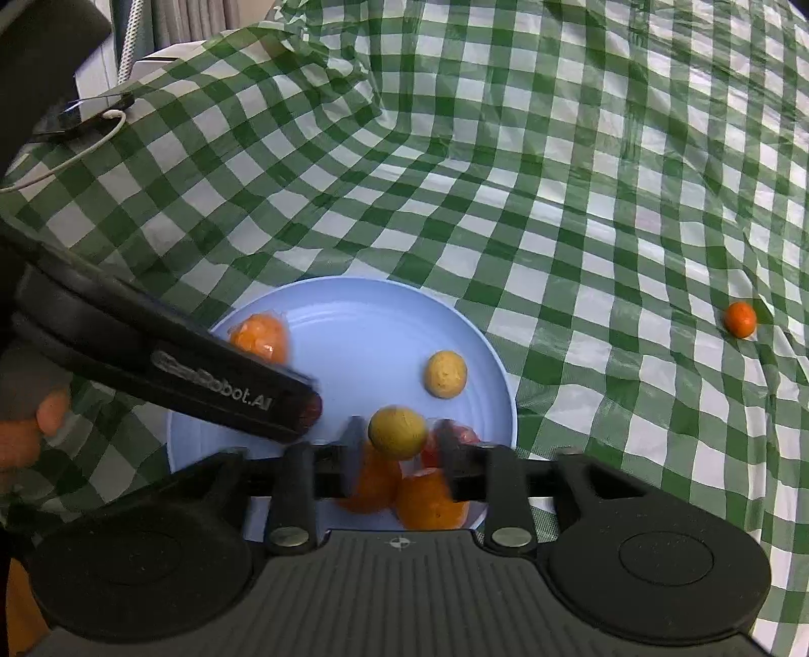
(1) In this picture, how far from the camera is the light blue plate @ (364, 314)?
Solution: 25.7 centimetres
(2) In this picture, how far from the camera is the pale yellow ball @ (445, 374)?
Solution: 21.6 centimetres
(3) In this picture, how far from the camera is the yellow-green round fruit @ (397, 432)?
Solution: 13.5 centimetres
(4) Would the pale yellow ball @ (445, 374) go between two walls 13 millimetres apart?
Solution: nope
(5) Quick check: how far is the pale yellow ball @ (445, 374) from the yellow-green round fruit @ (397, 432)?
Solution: 8.7 centimetres
